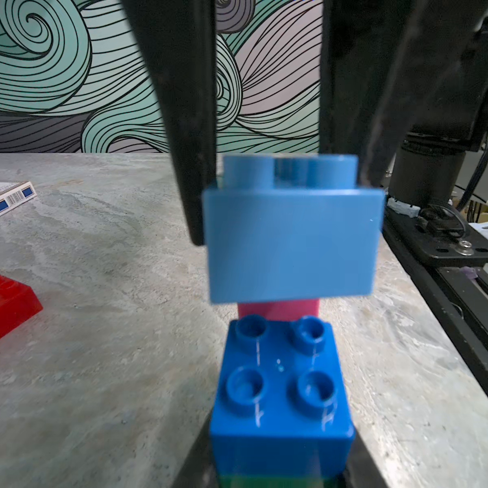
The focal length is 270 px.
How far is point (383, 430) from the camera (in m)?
0.124
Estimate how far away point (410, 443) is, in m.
0.120
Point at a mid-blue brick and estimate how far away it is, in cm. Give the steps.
Position in the image: (286, 409)
Opposite edges: (216, 394), (346, 398)
Size in the image = sqrt((346 - 216)**2 + (398 - 394)**2) = 130 px
Real size ~ 2.9 cm
Depth = focal length * real size / size in the image = 270 * 2.9 / 130 = 6.0 cm
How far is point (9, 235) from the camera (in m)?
0.251
